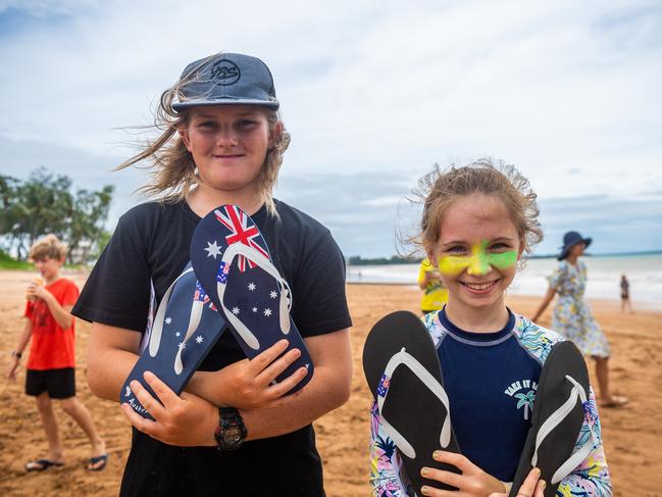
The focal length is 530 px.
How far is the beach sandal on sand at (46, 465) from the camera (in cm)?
404.7
